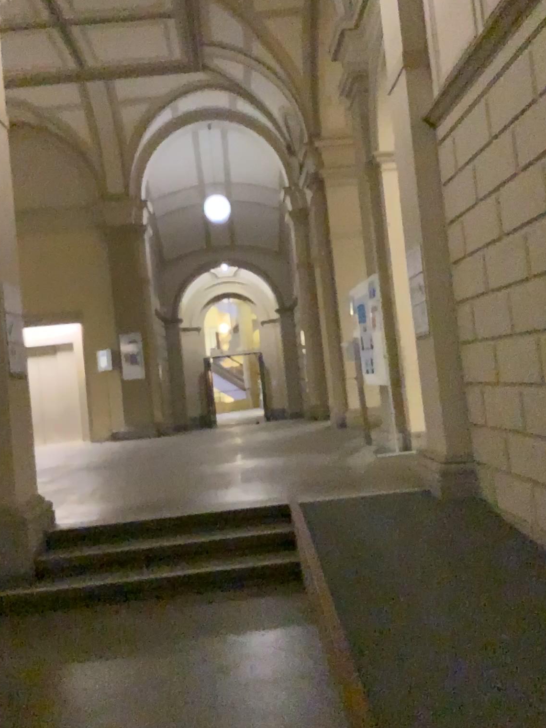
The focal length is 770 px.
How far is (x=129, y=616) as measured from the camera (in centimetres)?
451

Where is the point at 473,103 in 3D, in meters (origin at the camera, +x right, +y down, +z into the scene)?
(1.24, -1.61, 4.68)

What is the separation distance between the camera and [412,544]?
437 centimetres

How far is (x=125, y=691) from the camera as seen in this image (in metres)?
3.43

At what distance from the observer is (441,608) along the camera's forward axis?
11.4 ft

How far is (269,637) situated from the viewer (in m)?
3.90

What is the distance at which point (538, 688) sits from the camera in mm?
2742

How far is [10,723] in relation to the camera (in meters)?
3.24

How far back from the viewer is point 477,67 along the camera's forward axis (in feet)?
14.9

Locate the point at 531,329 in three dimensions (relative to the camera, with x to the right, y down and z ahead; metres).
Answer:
(1.41, -0.19, 4.18)

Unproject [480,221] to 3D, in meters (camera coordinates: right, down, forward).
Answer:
(1.30, -0.89, 4.78)

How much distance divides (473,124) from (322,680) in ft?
10.9

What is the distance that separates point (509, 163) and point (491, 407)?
1617 mm

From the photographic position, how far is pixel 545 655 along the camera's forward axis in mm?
2962
